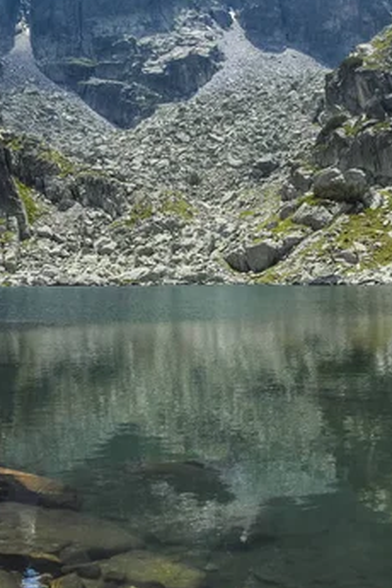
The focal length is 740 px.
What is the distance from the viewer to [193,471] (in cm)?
3015

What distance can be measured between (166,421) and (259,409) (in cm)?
545

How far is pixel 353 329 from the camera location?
248 ft

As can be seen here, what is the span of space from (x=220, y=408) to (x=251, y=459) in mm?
10254

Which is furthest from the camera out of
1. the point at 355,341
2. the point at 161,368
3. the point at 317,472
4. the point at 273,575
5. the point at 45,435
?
the point at 355,341

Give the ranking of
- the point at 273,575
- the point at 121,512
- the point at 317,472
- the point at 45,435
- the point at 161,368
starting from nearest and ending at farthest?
the point at 273,575, the point at 121,512, the point at 317,472, the point at 45,435, the point at 161,368

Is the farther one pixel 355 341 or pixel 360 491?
pixel 355 341

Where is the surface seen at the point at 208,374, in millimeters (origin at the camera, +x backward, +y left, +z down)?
(-52471, -906, 5654)

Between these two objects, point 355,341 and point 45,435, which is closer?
point 45,435

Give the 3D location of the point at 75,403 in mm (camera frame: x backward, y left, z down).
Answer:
(-44138, 7096, 6444)

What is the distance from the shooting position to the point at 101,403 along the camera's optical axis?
44067mm

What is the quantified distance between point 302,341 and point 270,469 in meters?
38.1

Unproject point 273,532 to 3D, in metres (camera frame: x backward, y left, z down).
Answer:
(-23.03, -2.37, 7.26)

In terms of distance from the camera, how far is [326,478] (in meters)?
28.8

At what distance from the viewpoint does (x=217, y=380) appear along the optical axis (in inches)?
1968

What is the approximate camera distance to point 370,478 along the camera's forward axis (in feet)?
93.3

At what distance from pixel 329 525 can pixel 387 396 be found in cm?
2097

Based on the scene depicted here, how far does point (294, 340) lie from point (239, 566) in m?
49.5

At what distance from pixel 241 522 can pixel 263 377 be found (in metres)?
26.6

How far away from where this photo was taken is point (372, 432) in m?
35.3

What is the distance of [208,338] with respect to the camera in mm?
73529

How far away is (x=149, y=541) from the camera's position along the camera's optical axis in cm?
2215

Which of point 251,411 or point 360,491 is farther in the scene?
point 251,411
